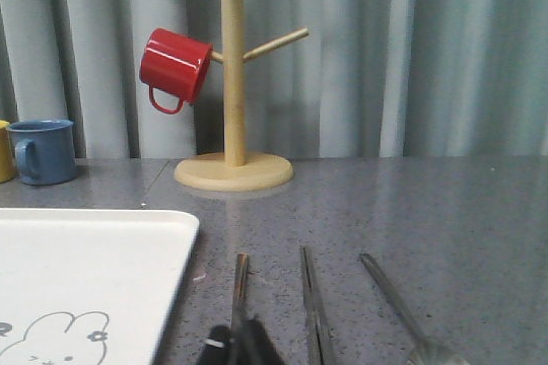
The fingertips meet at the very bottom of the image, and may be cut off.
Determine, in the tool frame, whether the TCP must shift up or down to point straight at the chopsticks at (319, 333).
For pointing at the chopsticks at (319, 333), the required vertical shift in the end effector's frame is down.
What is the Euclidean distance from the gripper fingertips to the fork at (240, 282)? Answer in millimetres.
242 mm in a straight line.
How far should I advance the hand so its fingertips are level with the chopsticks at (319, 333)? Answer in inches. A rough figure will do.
Approx. 6 in.
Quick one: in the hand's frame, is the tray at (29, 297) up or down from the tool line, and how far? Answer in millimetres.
For the arm to point straight at the tray at (29, 297), its up/down shift in the tool frame is 97 mm down.
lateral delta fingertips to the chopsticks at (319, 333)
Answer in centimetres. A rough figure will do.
5 cm right to line up with the chopsticks at (319, 333).
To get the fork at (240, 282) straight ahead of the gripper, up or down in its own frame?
To aim directly at the fork at (240, 282), the end effector must shift, in its own frame, down.
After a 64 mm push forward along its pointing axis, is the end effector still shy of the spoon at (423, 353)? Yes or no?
Yes
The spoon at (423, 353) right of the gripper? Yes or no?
Yes
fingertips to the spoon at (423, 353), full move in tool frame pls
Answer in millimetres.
In gripper coordinates, the offset from the fingertips to the spoon at (423, 353) is 104 mm right, 94 mm down and 139 mm forward.
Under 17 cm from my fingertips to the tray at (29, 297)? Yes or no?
No
